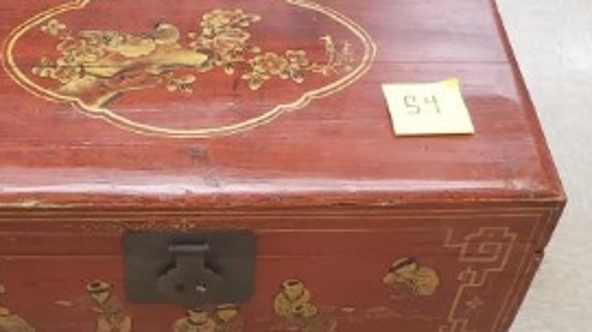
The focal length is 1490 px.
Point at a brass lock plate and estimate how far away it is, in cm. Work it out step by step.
Location: (188, 267)
Endpoints: (125, 267), (254, 267)
Span in pixels = 254 - 125 = 129 px
Actual span ≈ 12.0 cm
Distance from the camera = focal length * actual span / span in pixels = 1490 * 12.0 / 129 = 138.6 cm
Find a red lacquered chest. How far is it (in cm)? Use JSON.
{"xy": [188, 167], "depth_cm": 135.0}
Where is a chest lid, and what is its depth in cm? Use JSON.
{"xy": [182, 81], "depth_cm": 142.4}
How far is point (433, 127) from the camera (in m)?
1.379
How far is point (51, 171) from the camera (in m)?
1.349
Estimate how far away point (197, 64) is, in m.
1.442
